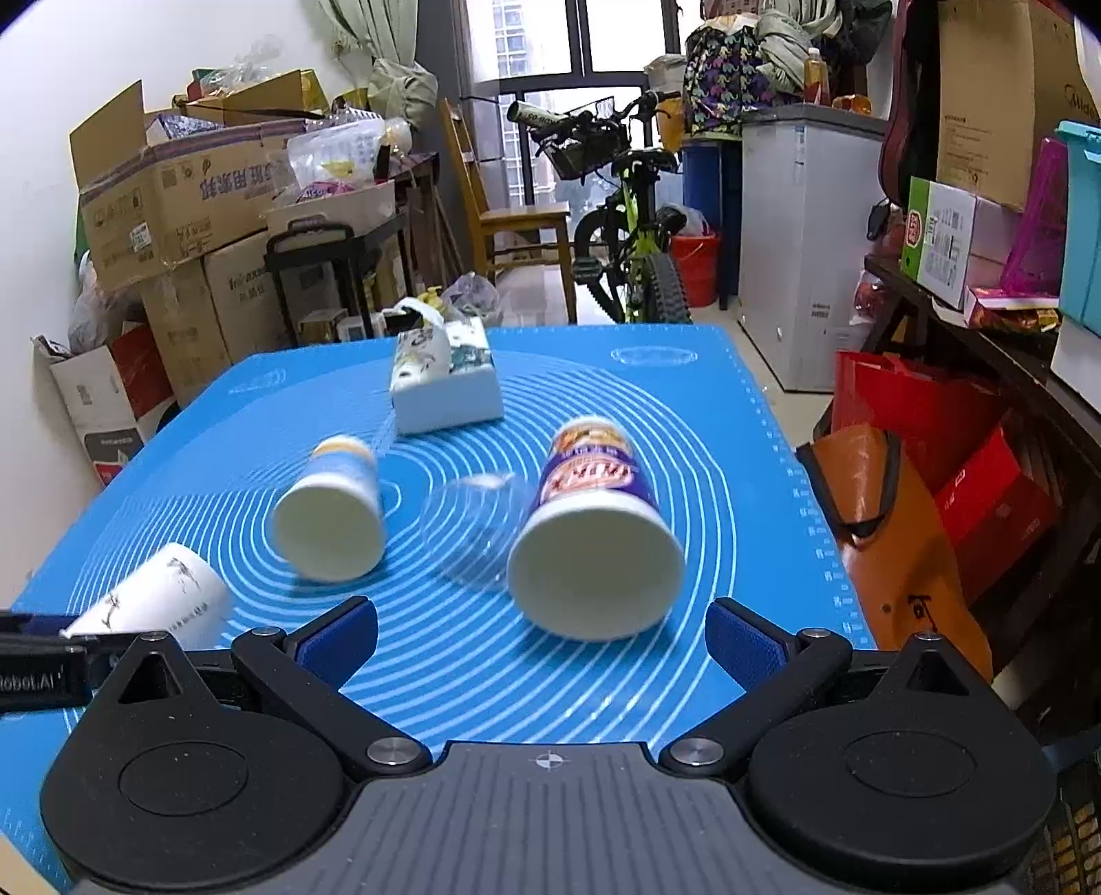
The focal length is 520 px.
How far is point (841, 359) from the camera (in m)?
0.89
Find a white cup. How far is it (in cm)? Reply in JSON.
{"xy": [173, 591], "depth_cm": 17.3}
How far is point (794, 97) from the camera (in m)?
1.22
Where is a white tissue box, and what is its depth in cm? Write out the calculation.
Position in the image: (441, 386)
Edges: (390, 386), (494, 366)
Apparent span = √((494 - 390)² + (386 - 366)²) = 106 px
Real span ≈ 8.4 cm
Distance from the camera = focal length × real span / apparent span = 520 × 8.4 / 106 = 41.2 cm
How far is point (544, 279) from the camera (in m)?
2.39
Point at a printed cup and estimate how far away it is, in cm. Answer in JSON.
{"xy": [594, 560], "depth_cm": 21.7}
